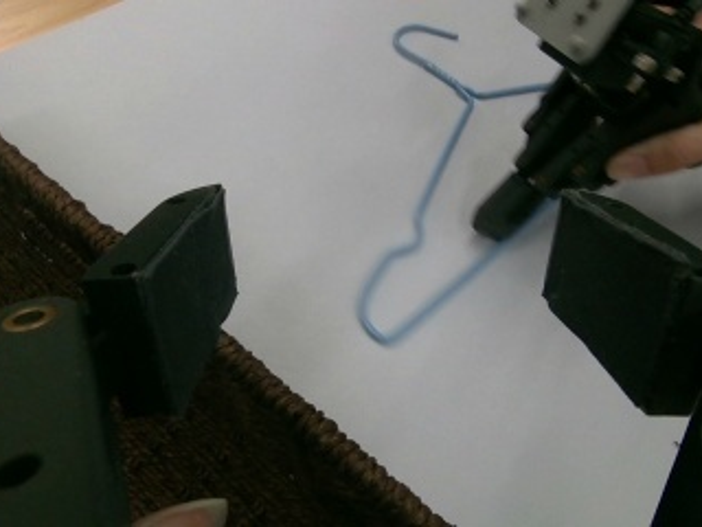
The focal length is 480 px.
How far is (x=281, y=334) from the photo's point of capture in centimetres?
24.7

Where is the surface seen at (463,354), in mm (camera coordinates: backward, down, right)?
(-250, 48, 60)

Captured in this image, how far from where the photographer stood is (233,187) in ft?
0.973

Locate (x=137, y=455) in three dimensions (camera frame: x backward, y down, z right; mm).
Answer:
(-206, 83, -92)

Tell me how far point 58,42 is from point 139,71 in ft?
0.230

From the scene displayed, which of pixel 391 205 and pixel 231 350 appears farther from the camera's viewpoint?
pixel 391 205

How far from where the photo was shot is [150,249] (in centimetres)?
8.1

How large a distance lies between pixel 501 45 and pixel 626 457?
1.106ft

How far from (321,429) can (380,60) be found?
339mm

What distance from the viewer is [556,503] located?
0.214m

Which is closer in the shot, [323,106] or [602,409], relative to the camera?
[602,409]

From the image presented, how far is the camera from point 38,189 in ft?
0.461

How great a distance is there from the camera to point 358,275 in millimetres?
271

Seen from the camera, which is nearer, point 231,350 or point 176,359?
point 176,359

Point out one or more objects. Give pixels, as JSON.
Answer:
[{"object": "basket", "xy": [284, 440]}, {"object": "hanger", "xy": [444, 154]}]

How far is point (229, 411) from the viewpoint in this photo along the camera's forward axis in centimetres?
17.6

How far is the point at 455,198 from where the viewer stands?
0.308 m

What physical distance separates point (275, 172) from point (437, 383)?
0.541 ft
